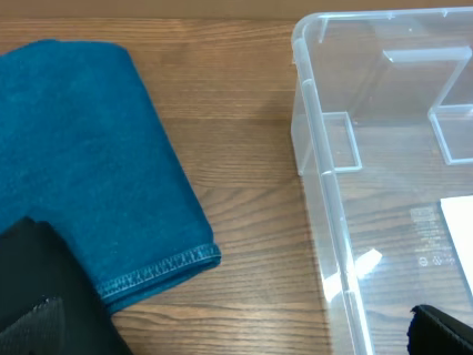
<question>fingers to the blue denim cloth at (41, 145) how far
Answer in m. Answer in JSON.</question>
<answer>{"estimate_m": 0.321}</answer>
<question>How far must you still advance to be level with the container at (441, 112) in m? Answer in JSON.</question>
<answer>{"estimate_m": 0.351}</answer>
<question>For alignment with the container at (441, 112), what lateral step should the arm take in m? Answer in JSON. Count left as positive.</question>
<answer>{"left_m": -0.244}</answer>
